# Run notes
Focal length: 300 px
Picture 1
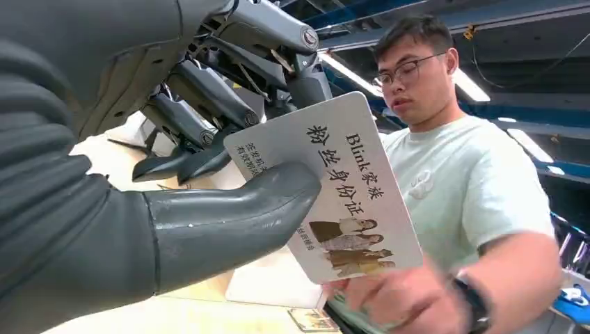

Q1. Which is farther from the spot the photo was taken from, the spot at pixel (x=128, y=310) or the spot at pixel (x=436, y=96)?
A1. The more distant is the spot at pixel (x=436, y=96).

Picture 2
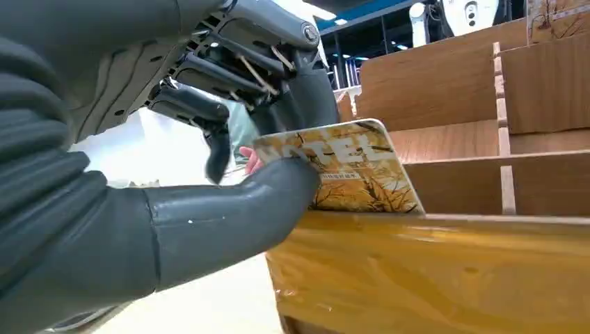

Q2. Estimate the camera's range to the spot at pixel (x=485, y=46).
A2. 22.9 cm from the camera.

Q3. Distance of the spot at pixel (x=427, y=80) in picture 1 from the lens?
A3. Its depth is about 63.8 cm.

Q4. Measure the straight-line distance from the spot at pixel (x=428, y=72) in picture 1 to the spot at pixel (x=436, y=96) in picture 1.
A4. The distance is about 5.9 cm.

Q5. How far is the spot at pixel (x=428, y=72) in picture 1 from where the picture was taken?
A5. Roughly 63.1 cm from the viewpoint.

